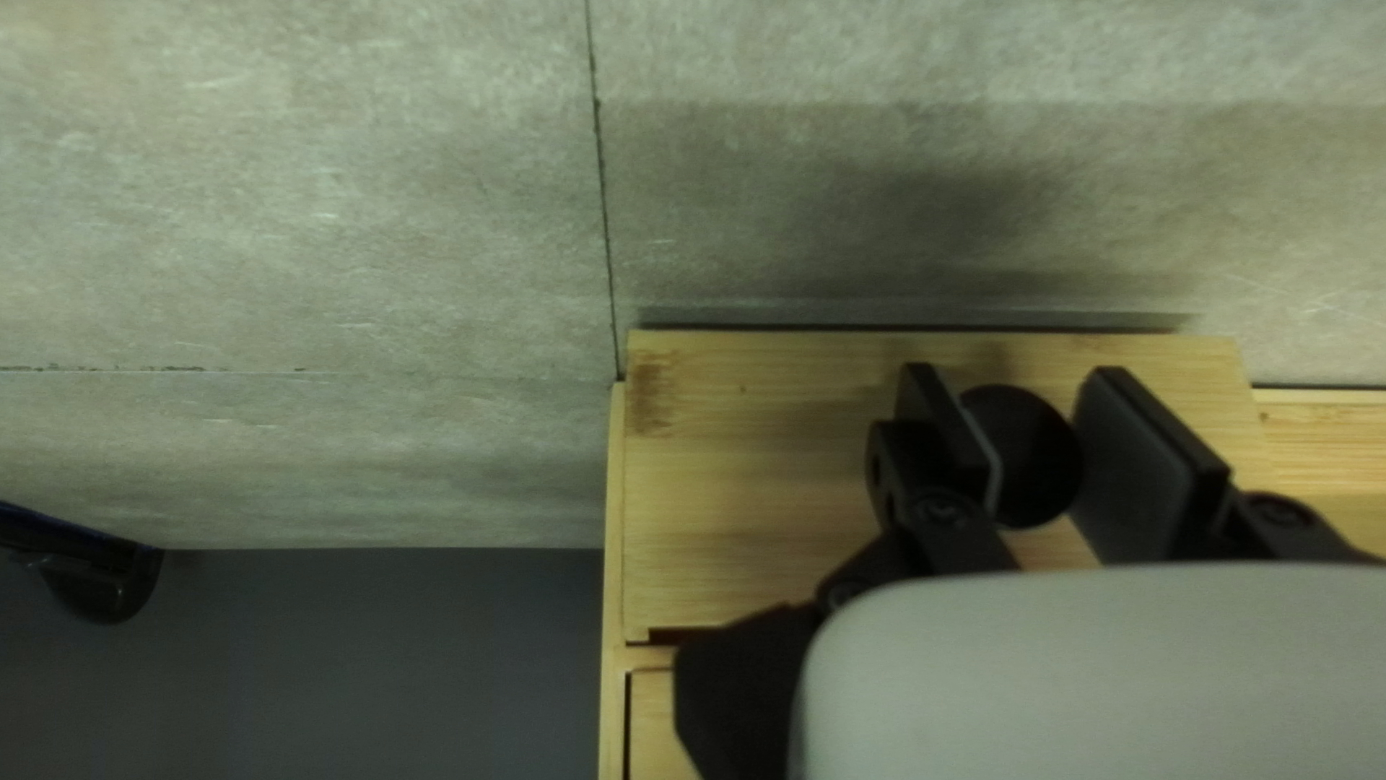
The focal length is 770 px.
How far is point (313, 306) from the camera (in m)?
0.195
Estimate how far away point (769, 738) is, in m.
0.090
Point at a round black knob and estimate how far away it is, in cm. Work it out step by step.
Position in the image: (1025, 462)
Opposite edges: (1009, 385), (1048, 520)
Span in pixels = √((1048 − 1009)² + (520 − 385)²) = 141 px
Actual span ≈ 2.9 cm
Depth = focal length × actual span / span in pixels = 770 × 2.9 / 141 = 15.8 cm
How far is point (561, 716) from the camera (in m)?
0.513
